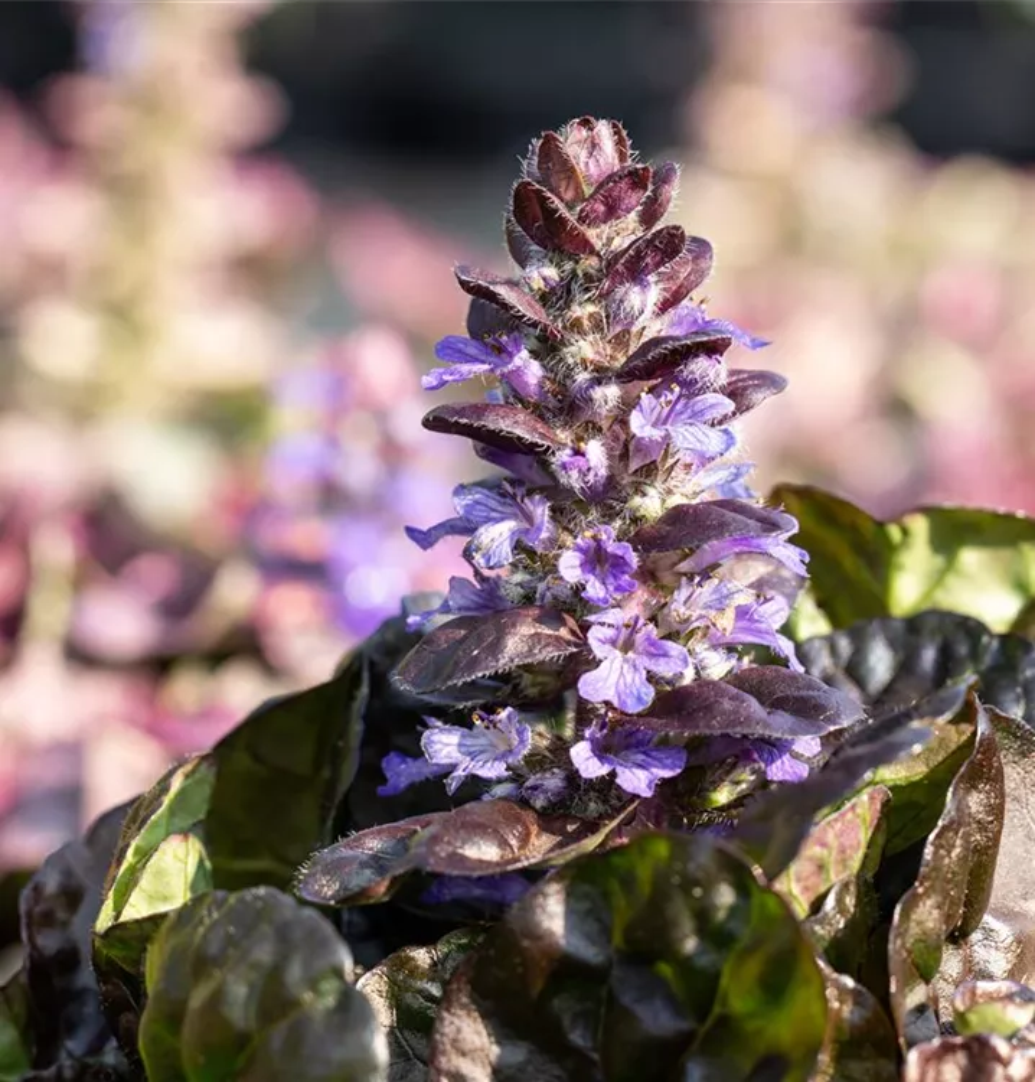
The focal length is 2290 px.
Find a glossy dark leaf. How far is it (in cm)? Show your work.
Position in the image: (949, 882)
Endpoints: (903, 1043), (983, 711)
Apparent size = sqrt((983 - 903)^2 + (1043 - 711)^2) = 342 px
True size ≈ 3.6 cm
Depth = focal length * true size / apparent size = 2290 * 3.6 / 342 = 24.1 cm
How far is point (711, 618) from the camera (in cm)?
25.6
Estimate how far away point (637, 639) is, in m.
0.25
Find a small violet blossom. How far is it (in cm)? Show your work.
Position in the image: (493, 522)
Endpoints: (407, 531), (549, 518)
Apparent size = sqrt((549 - 407)^2 + (531 - 518)^2) = 143 px
True size ≈ 1.6 cm
Depth = focal length * true size / apparent size = 2290 * 1.6 / 143 = 25.6 cm
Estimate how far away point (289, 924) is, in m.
0.22
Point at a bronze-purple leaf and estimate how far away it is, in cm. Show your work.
Position in the image: (751, 706)
Endpoints: (636, 720), (858, 706)
Apparent size = sqrt((858 - 636)^2 + (720 - 706)^2) = 222 px
True size ≈ 2.4 cm
Depth = focal length * true size / apparent size = 2290 * 2.4 / 222 = 24.8 cm
